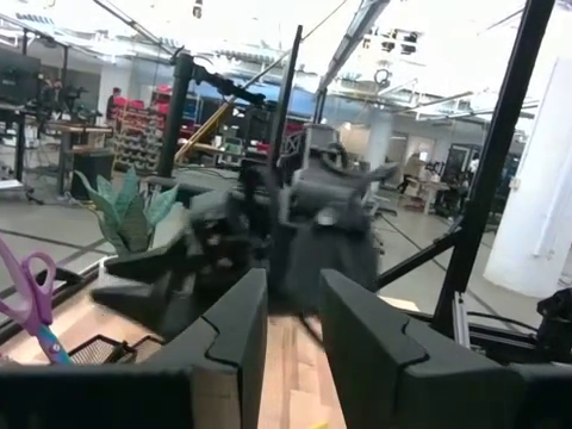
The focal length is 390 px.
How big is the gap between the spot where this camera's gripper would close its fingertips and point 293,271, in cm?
13.1

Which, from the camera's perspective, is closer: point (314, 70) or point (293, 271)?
point (293, 271)

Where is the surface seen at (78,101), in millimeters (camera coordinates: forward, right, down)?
(4828, -2705, -1462)

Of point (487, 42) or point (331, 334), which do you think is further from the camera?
point (487, 42)

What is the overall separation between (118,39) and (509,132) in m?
5.501

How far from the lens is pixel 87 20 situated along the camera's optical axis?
4.934 m

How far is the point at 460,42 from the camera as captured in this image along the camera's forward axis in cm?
479.0

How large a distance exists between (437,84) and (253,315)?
18.252ft

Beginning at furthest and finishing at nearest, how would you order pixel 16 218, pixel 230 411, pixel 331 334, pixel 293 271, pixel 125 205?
pixel 16 218 → pixel 125 205 → pixel 293 271 → pixel 331 334 → pixel 230 411

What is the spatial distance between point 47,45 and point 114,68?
3.095ft

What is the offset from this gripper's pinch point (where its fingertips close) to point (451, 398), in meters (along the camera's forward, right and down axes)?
(-0.060, 0.018, 0.003)

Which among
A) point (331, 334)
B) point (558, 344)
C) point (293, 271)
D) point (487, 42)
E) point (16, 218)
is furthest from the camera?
point (487, 42)

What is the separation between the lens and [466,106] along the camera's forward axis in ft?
16.705

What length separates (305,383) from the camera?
585mm

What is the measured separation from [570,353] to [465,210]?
38.3cm

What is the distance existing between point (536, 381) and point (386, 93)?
5.496 metres

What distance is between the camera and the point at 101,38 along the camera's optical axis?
5.004 m

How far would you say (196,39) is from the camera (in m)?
5.025

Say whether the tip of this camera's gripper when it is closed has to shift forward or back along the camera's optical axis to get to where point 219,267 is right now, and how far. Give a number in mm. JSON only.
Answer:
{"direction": "forward", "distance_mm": 174}

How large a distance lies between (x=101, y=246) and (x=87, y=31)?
11.127 ft

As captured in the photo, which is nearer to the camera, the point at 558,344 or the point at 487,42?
the point at 558,344

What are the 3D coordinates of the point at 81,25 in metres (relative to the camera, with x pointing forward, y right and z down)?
(4.937, -2.719, -2.510)

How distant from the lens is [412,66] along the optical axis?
498.2 centimetres

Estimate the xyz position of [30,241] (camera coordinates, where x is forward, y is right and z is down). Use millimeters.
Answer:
(3047, -2126, 224)

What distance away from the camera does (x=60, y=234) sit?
3308mm

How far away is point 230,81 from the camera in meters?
1.397

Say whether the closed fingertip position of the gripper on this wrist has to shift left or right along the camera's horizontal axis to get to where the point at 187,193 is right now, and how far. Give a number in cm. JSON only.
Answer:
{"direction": "left", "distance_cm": 33.0}
